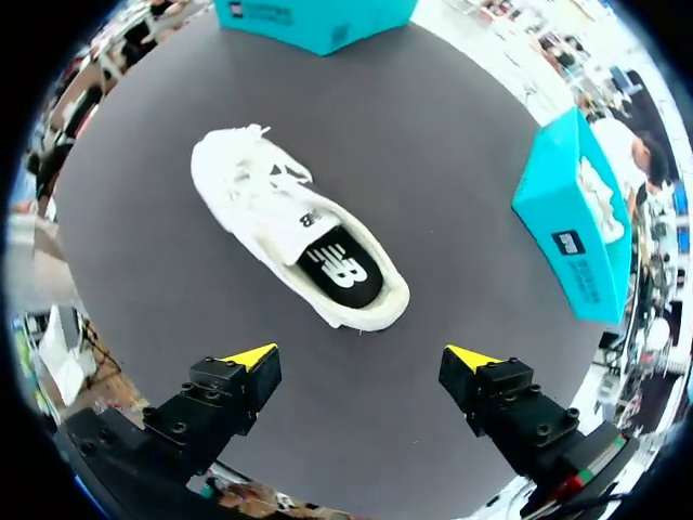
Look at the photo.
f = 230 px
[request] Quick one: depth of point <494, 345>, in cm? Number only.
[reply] 30.3
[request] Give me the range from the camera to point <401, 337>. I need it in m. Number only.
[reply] 0.274
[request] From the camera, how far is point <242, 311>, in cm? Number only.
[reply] 24.0
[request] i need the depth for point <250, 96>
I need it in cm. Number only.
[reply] 24.3
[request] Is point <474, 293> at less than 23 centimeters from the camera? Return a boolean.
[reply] false
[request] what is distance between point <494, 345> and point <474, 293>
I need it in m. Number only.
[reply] 0.100
